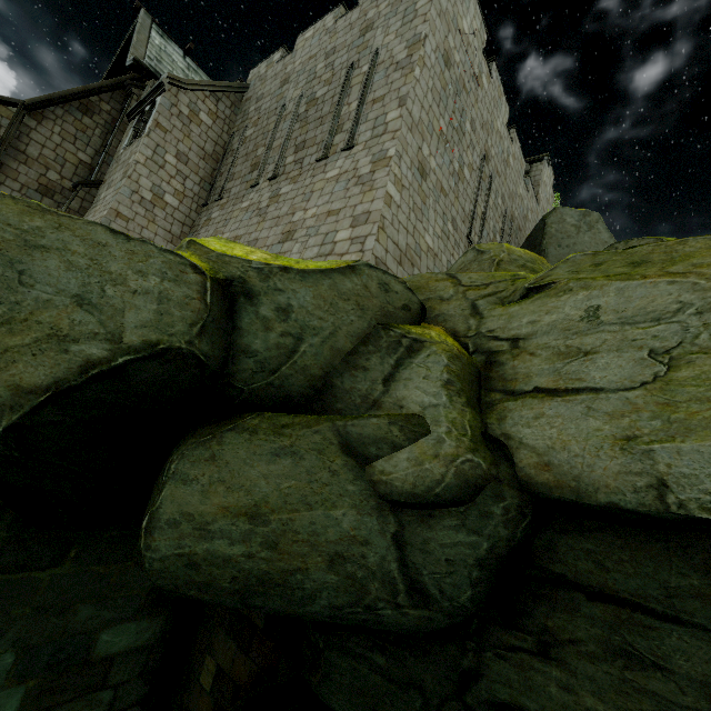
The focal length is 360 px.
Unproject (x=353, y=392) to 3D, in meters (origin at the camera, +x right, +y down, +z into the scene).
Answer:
(-0.02, 0.41, 3.95)

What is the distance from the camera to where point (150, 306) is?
2994 millimetres

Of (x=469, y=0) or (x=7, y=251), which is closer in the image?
(x=7, y=251)

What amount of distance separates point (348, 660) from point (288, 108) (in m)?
15.2

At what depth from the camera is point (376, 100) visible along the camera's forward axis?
970 centimetres

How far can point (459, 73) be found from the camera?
1110cm

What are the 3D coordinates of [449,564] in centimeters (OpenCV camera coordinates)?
(85, 189, 321)

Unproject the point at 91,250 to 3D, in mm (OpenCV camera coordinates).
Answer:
(-2212, -880, 2980)

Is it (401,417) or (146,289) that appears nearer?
(146,289)

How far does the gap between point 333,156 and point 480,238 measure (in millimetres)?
6383

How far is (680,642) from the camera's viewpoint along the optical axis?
271 cm

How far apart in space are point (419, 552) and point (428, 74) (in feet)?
37.4

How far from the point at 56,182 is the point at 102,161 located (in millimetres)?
1941

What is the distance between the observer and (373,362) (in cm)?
405

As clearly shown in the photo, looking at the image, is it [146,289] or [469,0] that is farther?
[469,0]

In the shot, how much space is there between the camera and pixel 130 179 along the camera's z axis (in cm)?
1246

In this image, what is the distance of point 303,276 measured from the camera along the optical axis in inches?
154

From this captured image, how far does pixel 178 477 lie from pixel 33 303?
181cm

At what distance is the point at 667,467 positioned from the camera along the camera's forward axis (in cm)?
226

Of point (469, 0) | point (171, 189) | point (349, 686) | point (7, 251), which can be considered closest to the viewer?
point (7, 251)

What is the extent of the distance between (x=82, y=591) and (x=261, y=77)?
60.2 feet

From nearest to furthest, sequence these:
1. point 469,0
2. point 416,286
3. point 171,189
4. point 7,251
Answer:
point 7,251 → point 416,286 → point 469,0 → point 171,189

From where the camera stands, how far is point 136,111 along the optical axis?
14812 millimetres
